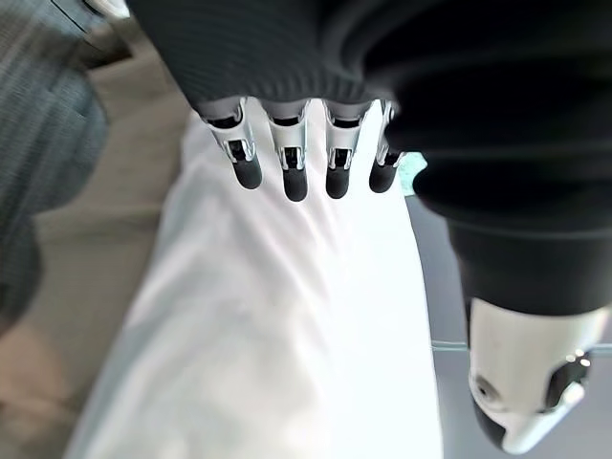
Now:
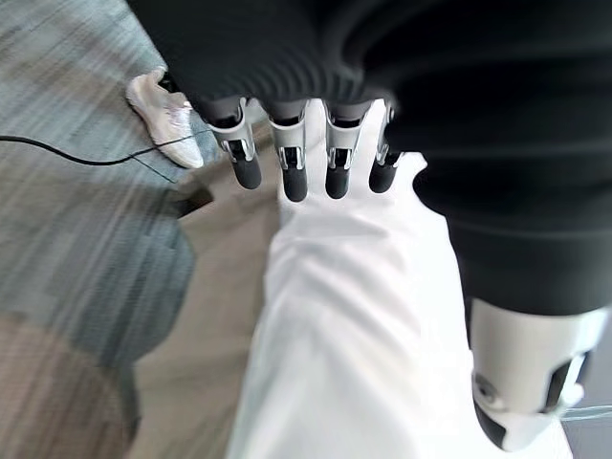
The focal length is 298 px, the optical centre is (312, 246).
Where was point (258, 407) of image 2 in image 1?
[163, 249]
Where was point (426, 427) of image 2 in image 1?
[305, 273]
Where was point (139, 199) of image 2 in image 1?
[40, 42]
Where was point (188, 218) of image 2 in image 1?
[102, 74]
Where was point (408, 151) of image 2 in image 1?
on the gripper
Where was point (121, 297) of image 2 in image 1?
[18, 157]
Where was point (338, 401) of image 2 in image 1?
[236, 247]
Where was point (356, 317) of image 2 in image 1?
[266, 187]
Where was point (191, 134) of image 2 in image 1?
out of view
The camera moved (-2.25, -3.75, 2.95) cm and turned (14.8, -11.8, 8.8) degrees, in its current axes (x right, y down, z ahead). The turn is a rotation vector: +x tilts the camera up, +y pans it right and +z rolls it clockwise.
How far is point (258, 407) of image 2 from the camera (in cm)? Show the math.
In image 1: (163, 249)
Lens distortion: small
Corrected for the turn = (163, 249) rotated by (-14.8, 11.8, -8.8) degrees = (237, 342)
Parallax in y = 342 - 407 = -65 px
Pixels from centre = 342 - 246 = 96 px
Depth = (focal length × move down - pixels from centre × move ahead) / parallax = (298 × (-3.75) - 96 × 2.95) / (-65) = (-1117.5 - 283.2) / (-65) = -1400.7 / (-65) = 21.5 cm
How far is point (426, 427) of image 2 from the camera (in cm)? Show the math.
In image 1: (305, 273)
Lens distortion: small
Corrected for the turn = (305, 273) rotated by (-14.8, 11.8, -8.8) degrees = (379, 351)
Parallax in y = 351 - 427 = -76 px
Pixels from centre = 351 - 246 = 105 px
Depth = (focal length × move down - pixels from centre × move ahead) / parallax = (298 × (-3.75) - 105 × 2.95) / (-76) = (-1117.5 - 309.75) / (-76) = -1427.25 / (-76) = 18.8 cm
